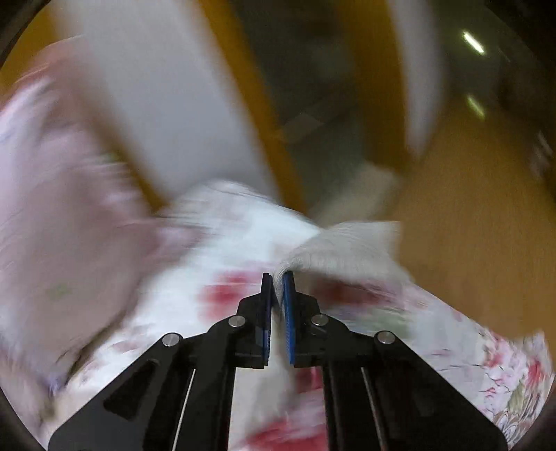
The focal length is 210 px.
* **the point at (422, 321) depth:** 12.1 cm.
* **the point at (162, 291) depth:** 22.3 cm.
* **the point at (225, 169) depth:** 39.2 cm.
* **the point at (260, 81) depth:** 32.3 cm.
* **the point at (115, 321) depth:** 19.8 cm.
